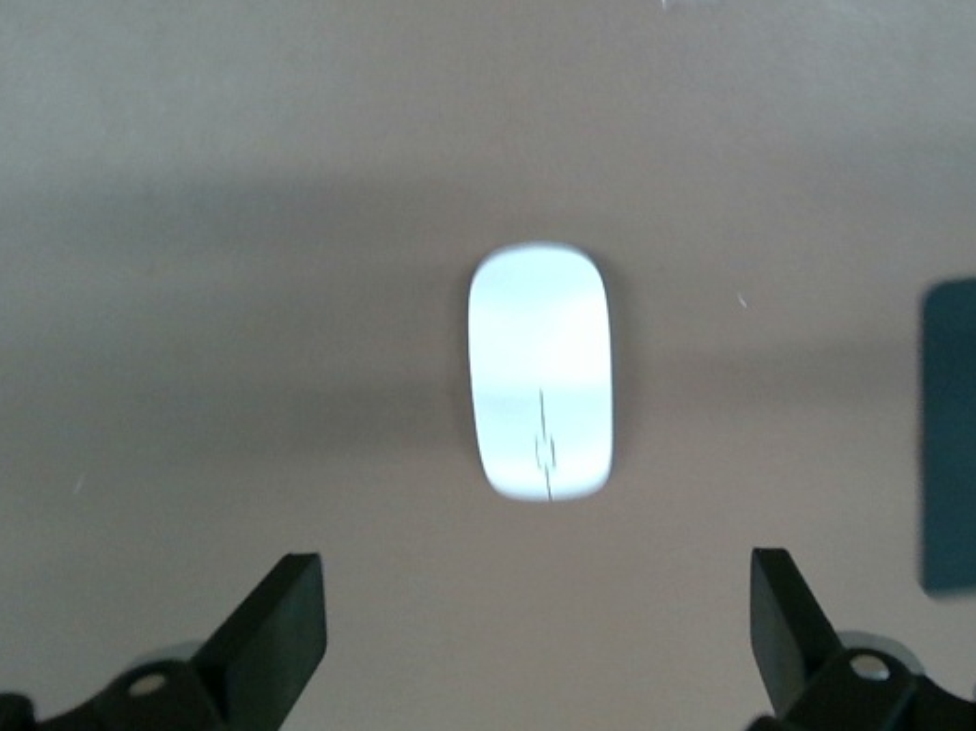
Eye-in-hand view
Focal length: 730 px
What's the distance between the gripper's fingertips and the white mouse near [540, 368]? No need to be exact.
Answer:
The gap is 15 cm.
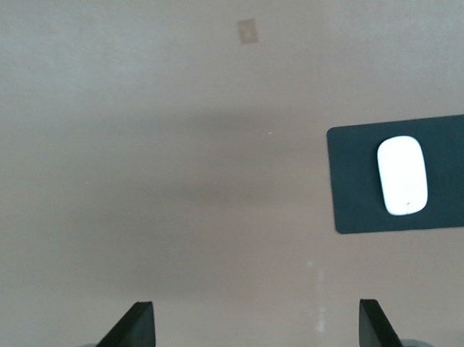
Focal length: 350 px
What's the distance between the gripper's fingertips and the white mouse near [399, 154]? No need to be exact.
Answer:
The gap is 37 cm.
